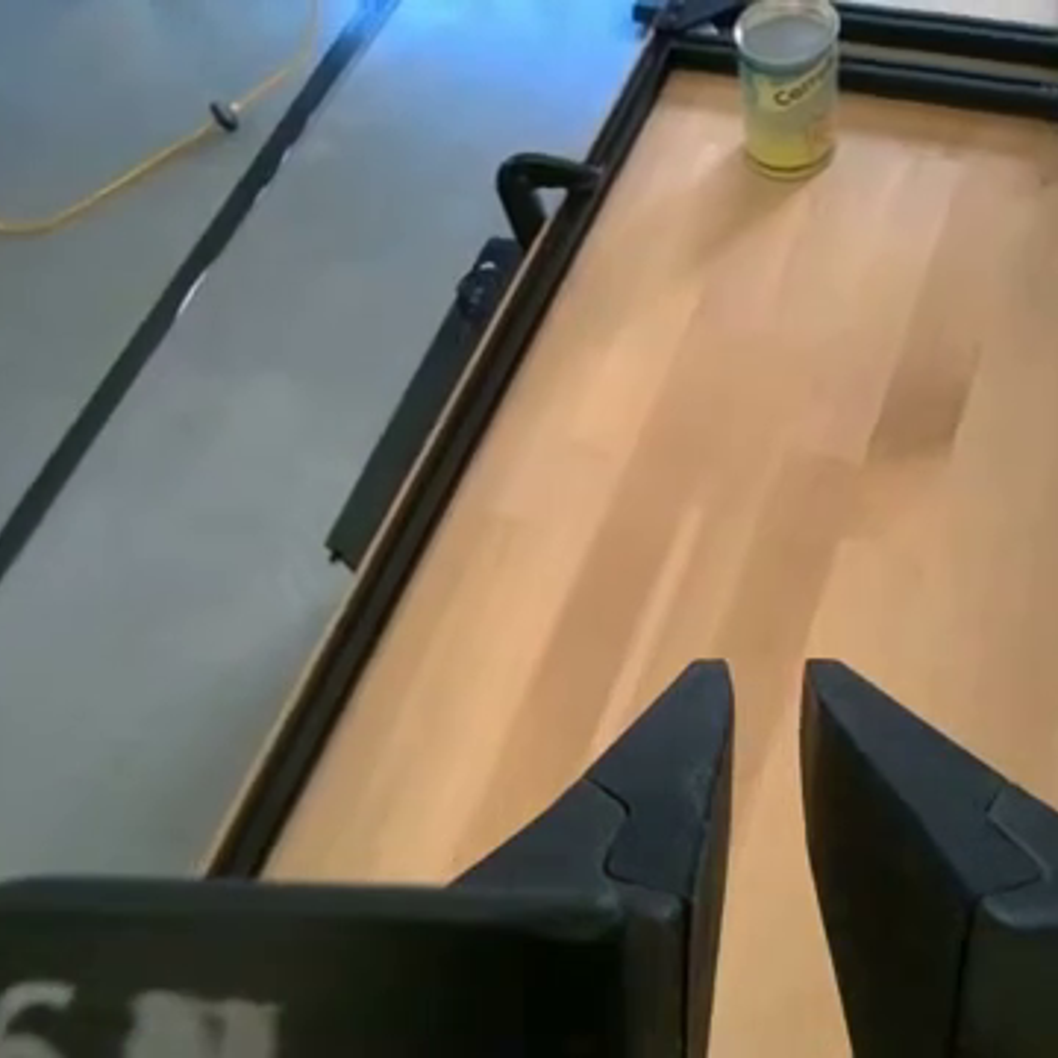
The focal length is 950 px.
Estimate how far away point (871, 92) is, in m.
0.720
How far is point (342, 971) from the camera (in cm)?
3.6
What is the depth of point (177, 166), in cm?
207.2
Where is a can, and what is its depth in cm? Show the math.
Location: (797, 127)
Edges: (745, 89), (836, 89)
Apparent span = 836 − 745 = 91 px
Real span ≈ 6.1 cm
Distance = focal length × real span / apparent span = 950 × 6.1 / 91 = 63.7 cm
